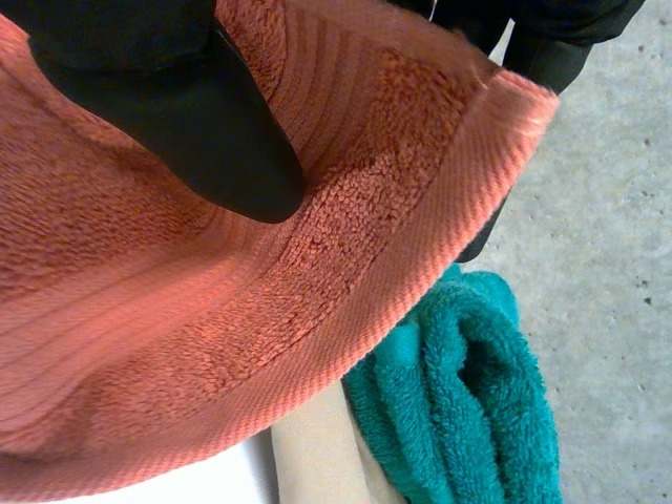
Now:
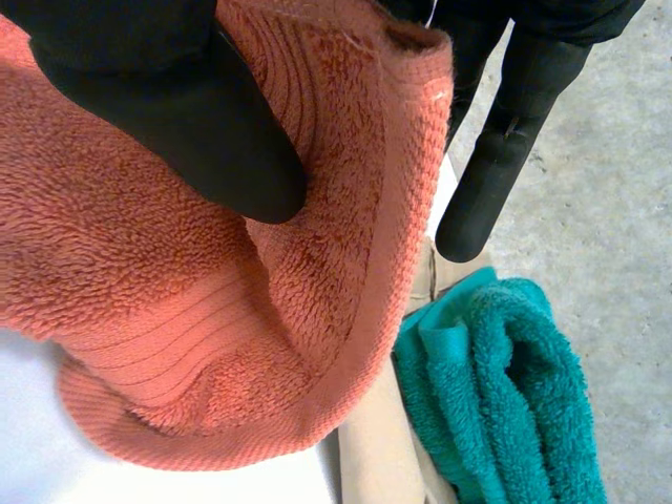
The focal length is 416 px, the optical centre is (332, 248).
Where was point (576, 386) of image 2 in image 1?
[534, 390]
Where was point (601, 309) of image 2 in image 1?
[568, 302]
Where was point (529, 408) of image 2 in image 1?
[484, 414]
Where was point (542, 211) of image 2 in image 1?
[511, 203]
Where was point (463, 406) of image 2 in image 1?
[412, 413]
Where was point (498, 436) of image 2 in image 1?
[449, 445]
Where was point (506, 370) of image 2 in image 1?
[459, 372]
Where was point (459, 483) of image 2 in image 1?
[410, 495]
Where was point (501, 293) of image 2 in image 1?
[457, 287]
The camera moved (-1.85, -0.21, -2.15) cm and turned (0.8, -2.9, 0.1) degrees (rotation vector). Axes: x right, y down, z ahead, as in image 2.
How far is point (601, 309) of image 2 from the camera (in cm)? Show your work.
Match in image 1: (568, 302)
Lens distortion: small
Corrected for the turn = (568, 302) rotated by (-0.8, 2.9, -0.1) degrees = (597, 309)
Disparity in x = 597 - 601 = -4 px, too small to triangulate
Depth: about 54.8 cm
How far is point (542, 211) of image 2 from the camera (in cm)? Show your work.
Match in image 1: (511, 203)
Lens distortion: small
Corrected for the turn = (511, 203) rotated by (-0.8, 2.9, -0.1) degrees = (536, 208)
Disparity in x = 536 - 542 = -6 px, too small to triangulate
Depth: about 55.1 cm
